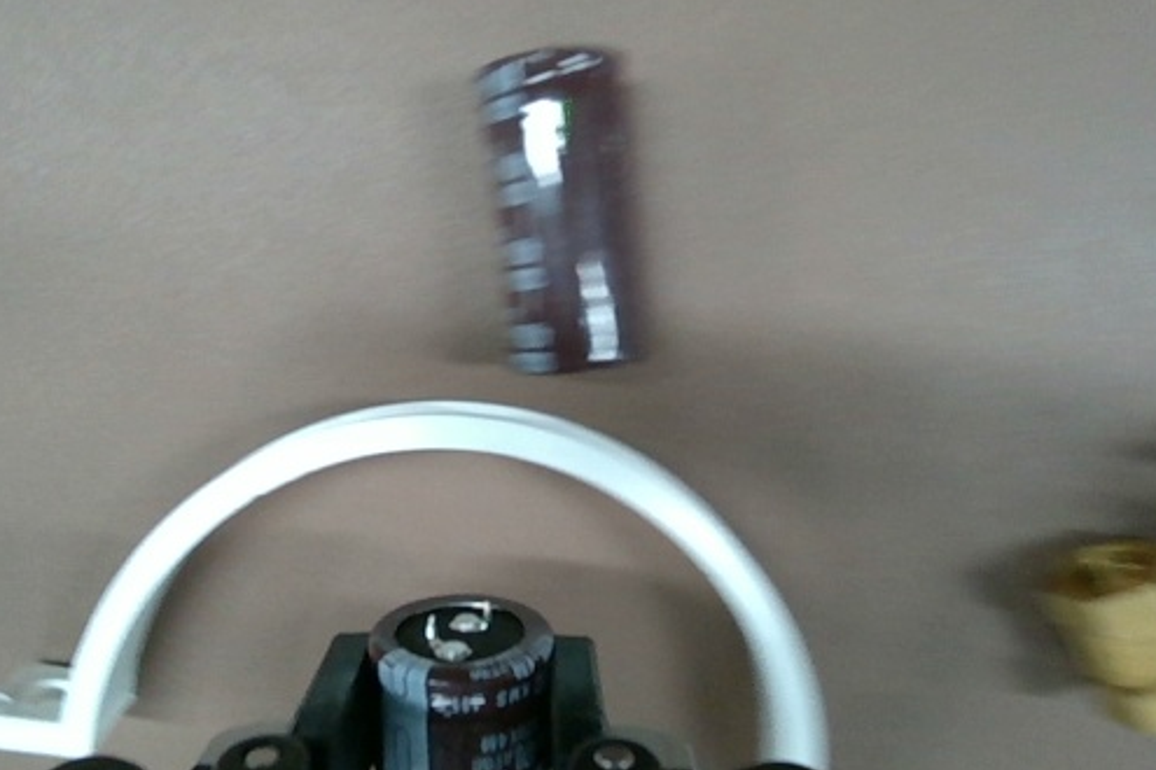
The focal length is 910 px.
Which side of the frame should the arm head for if it wants to avoid the white curved bracket: left or right? Answer: right
Suppose the picture is mirrored top-to-bottom. Is the white curved bracket then to the right or left of the electrolytic capacitor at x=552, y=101? Answer: left
A scan reads the image's pixels row by row starting from the bottom. Which does it reach first, the white curved bracket or the electrolytic capacitor? Answer: the white curved bracket
